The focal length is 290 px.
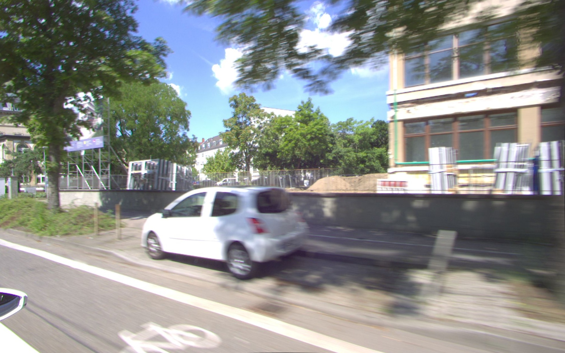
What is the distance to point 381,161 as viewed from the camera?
66.8 m

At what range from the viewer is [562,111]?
3.01 metres

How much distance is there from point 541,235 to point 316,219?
5.34 m

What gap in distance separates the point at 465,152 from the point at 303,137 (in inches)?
1015

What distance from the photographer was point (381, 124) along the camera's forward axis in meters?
69.1

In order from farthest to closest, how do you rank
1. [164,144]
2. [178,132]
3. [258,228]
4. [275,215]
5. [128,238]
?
[164,144] > [178,132] > [128,238] > [275,215] > [258,228]

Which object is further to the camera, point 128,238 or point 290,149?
point 290,149

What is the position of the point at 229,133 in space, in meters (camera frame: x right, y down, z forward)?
(-7.82, -6.92, 42.80)

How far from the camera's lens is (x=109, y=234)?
8196 millimetres

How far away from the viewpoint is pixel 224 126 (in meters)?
43.1

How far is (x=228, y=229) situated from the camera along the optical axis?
4824 millimetres

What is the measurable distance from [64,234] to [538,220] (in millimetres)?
12042

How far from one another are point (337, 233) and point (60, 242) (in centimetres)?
735

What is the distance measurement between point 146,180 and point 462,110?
17108 mm

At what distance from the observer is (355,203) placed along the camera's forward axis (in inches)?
332

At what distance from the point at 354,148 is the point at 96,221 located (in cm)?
6482

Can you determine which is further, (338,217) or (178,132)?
(178,132)

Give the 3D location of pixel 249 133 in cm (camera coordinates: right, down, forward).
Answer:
(-478, -675, 4211)

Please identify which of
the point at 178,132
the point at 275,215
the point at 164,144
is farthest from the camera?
the point at 164,144

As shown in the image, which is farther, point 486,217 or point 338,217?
point 338,217

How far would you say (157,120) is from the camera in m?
33.1

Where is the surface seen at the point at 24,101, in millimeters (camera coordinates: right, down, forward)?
(-8490, -2533, 9508)

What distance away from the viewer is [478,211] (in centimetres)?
685
